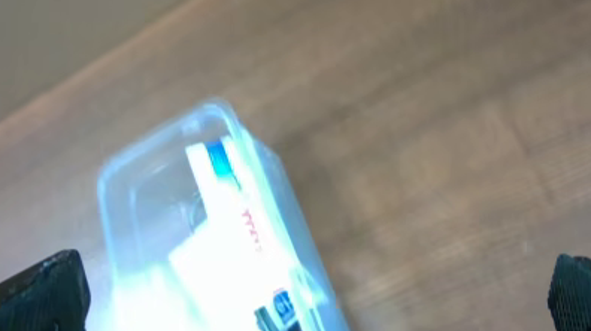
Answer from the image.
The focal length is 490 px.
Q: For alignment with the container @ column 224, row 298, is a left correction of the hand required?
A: yes
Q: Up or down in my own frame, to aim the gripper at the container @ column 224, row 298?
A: down
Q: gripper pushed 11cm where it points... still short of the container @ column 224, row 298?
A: yes
